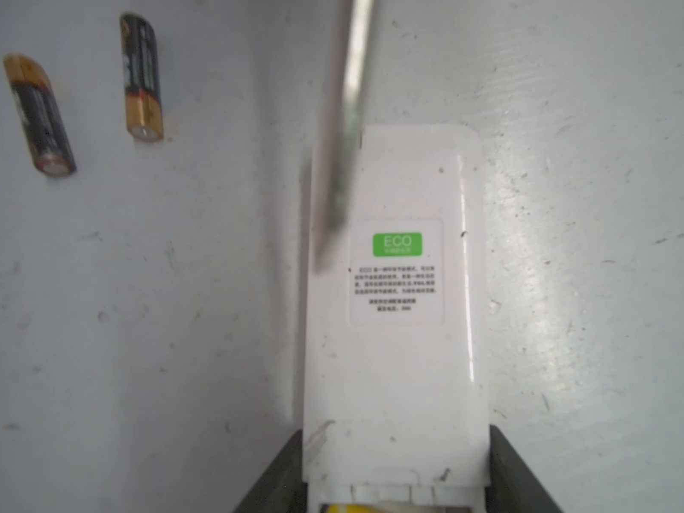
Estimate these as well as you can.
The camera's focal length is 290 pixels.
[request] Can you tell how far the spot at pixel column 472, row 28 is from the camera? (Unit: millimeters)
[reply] Roughly 110 mm
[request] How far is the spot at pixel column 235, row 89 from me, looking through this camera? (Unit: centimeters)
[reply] Roughly 12.6 cm
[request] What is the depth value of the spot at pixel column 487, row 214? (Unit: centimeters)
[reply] Roughly 9.7 cm
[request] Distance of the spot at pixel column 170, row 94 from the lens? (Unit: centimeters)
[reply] Roughly 13.2 cm
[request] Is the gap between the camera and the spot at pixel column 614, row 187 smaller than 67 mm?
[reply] Nope
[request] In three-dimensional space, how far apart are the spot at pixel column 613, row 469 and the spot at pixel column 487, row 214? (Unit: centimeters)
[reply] Roughly 8.7 cm
